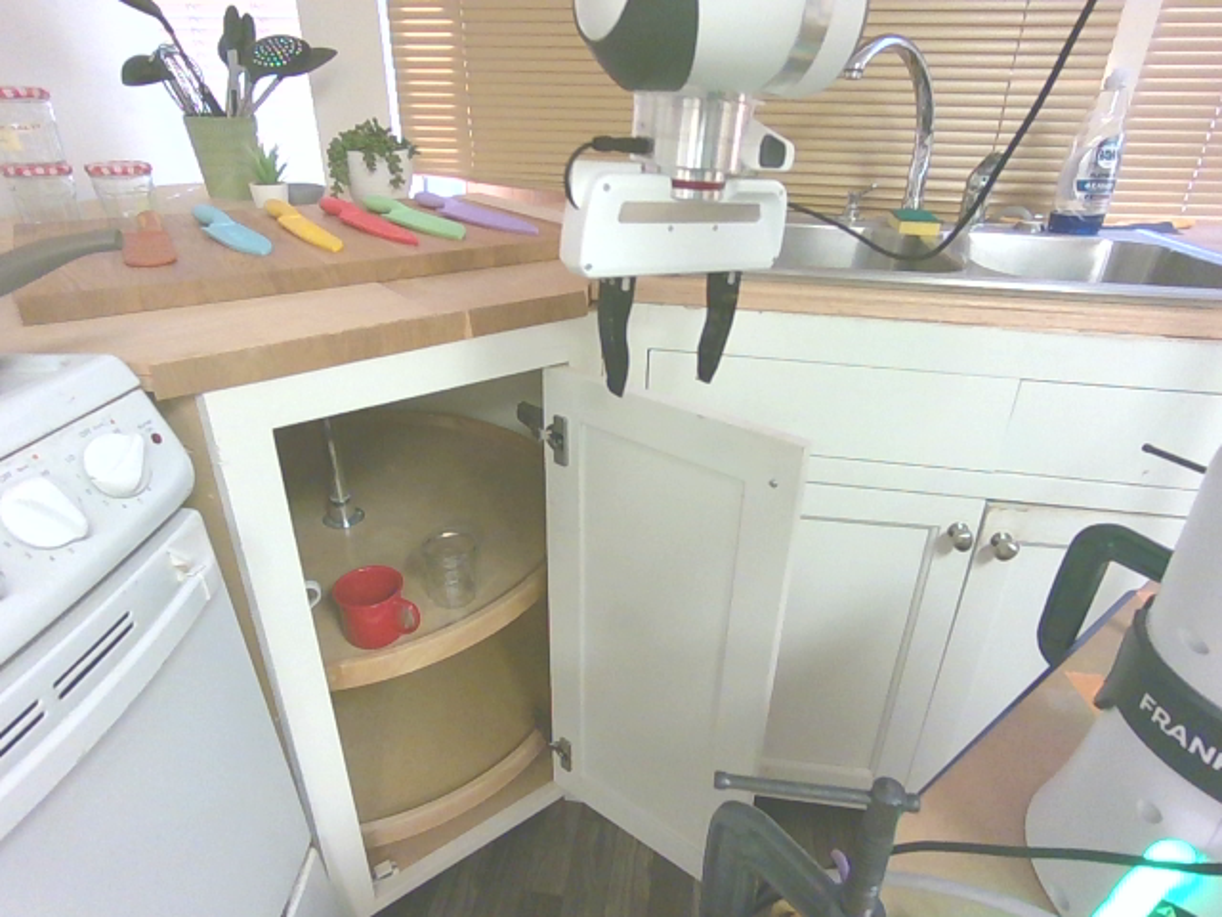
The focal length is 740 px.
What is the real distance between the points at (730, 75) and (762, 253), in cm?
20.4
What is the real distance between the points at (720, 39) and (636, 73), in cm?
4.9
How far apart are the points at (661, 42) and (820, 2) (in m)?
0.10
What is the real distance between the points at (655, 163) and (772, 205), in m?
0.12
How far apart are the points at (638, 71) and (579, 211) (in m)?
0.13
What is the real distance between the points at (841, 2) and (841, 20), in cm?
0.9
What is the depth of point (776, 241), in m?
0.62
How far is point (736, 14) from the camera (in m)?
0.40
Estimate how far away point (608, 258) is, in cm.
54.3
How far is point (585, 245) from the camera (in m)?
0.53
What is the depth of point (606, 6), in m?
0.40
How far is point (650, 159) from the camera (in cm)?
53.7
